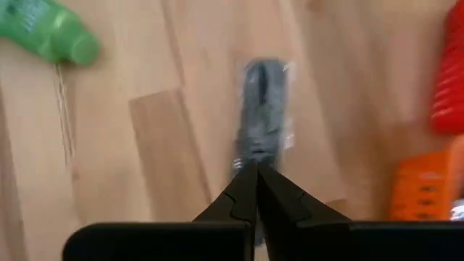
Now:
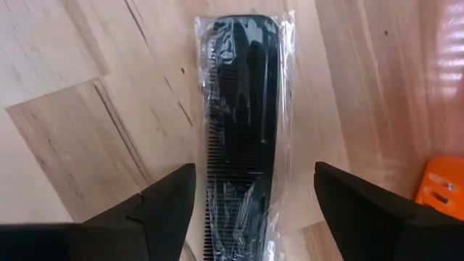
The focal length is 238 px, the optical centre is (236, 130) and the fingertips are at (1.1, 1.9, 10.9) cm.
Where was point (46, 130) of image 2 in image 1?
[146, 122]
